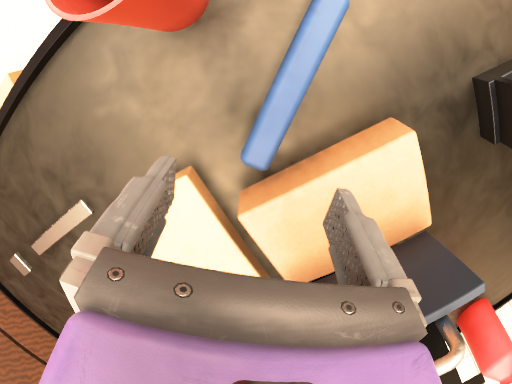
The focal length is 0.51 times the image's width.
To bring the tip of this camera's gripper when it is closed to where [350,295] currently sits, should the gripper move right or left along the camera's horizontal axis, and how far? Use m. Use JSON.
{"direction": "right", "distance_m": 0.028}

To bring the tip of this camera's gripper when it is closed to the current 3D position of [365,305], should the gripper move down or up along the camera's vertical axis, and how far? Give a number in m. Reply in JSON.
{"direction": "down", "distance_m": 0.031}

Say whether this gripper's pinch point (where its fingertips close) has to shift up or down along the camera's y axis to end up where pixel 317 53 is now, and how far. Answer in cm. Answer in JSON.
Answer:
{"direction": "up", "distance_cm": 11.3}

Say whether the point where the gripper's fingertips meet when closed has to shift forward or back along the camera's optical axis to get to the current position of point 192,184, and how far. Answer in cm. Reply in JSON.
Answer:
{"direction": "forward", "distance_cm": 9.3}

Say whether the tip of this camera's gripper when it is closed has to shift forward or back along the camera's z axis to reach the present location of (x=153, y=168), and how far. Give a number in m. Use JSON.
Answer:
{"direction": "back", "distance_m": 0.029}

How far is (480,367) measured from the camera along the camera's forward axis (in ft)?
1.065

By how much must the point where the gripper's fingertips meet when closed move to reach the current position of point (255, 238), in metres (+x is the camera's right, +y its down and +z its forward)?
(0.000, 0.044, 0.093)

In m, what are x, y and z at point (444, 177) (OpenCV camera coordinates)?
(0.237, -0.018, 0.266)

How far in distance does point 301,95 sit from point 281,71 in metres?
0.026

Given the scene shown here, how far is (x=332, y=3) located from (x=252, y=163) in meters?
0.159

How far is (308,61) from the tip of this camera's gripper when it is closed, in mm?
121

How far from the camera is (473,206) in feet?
0.949

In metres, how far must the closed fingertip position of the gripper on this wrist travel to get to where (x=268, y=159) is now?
0.089

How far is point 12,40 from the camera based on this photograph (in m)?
0.794

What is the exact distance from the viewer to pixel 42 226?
1.021ft

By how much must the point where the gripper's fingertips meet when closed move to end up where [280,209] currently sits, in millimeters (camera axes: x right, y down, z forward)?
(23, 15, 76)

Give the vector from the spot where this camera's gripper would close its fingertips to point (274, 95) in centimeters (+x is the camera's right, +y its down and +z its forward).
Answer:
(1.6, -8.1, 5.3)

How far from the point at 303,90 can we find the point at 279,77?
0.023 metres

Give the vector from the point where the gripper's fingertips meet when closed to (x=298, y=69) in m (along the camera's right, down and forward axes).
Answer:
(0.036, -0.100, 0.041)

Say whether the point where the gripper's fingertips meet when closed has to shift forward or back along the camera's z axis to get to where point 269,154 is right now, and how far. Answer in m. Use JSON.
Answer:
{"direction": "forward", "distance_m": 0.080}
